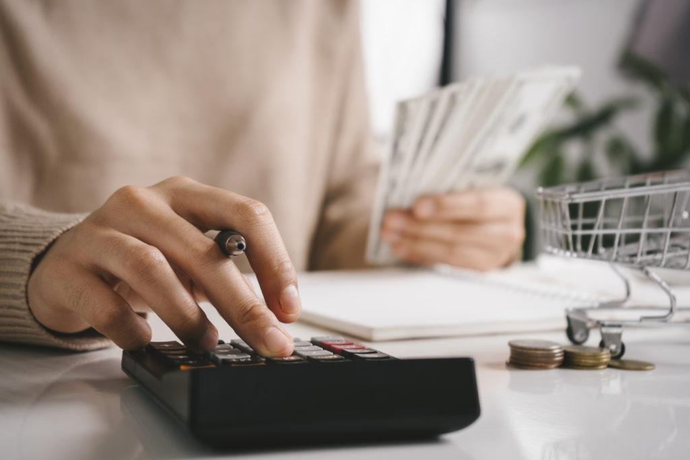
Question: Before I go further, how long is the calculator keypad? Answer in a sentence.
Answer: End to end, the calculator keypad spans about 9.8 cm.

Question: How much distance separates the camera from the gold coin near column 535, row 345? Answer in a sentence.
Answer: Looking through the camera, the gold coin near column 535, row 345 is about 43.8 cm away.

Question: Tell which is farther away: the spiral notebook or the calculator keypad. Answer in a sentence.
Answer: Seen from the camera, of the spiral notebook and the calculator keypad the further one is the spiral notebook.

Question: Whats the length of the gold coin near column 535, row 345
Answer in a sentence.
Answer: The object referred to as the gold coin near column 535, row 345 is roughly 2.5 cm long.

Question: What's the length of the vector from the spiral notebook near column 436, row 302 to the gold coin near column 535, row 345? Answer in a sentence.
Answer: The 3D distance between the spiral notebook near column 436, row 302 and the gold coin near column 535, row 345 comes to 13.3 cm.

